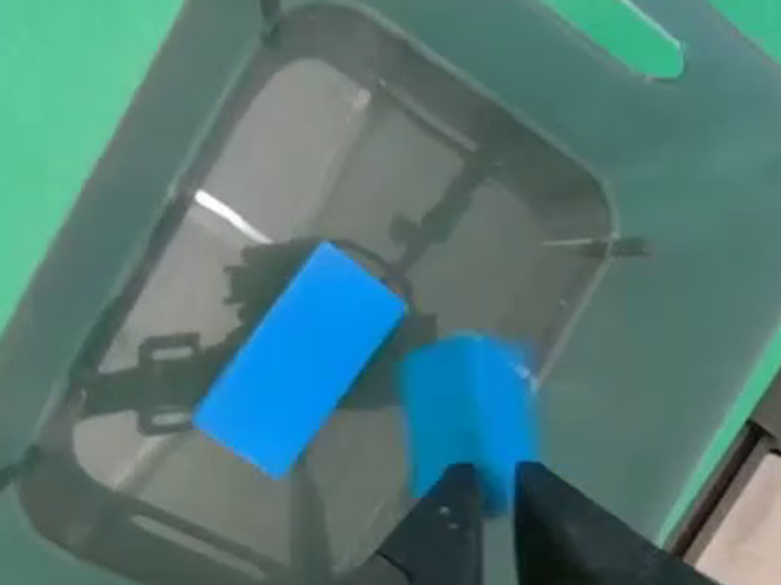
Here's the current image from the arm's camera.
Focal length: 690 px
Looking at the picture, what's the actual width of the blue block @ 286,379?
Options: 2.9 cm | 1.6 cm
2.9 cm
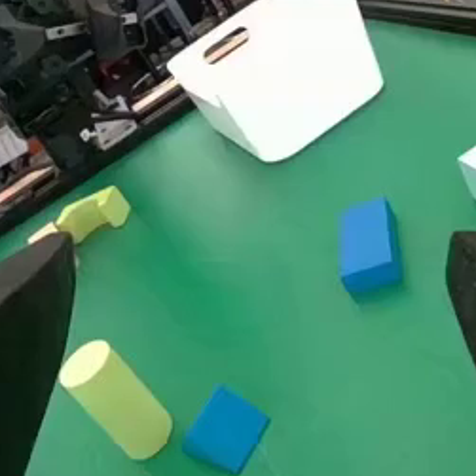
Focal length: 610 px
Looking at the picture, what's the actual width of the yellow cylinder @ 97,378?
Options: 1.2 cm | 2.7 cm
2.7 cm
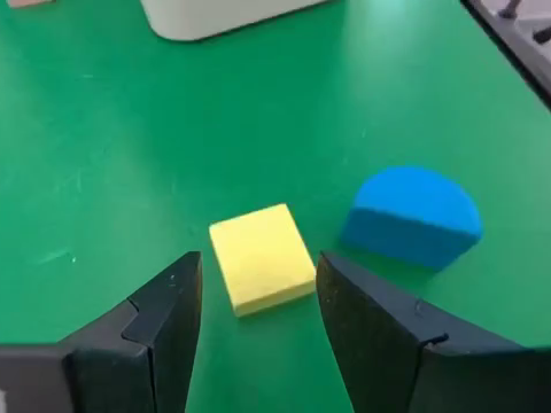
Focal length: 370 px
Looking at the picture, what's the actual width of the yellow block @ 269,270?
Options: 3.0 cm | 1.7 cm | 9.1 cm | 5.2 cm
3.0 cm
